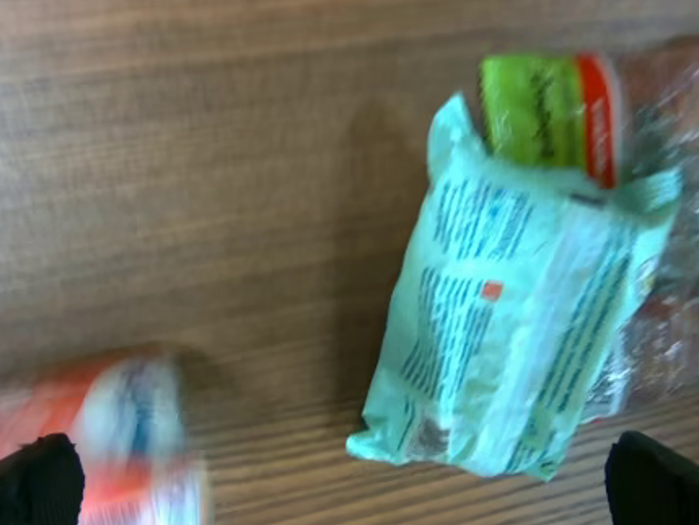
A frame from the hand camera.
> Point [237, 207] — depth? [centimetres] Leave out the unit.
16.4
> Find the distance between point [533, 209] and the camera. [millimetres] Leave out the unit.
142
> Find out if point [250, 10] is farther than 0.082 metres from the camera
yep
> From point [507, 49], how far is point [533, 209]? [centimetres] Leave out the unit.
5.9
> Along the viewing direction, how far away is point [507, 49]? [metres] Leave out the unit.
0.168
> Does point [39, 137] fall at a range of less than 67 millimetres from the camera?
nope
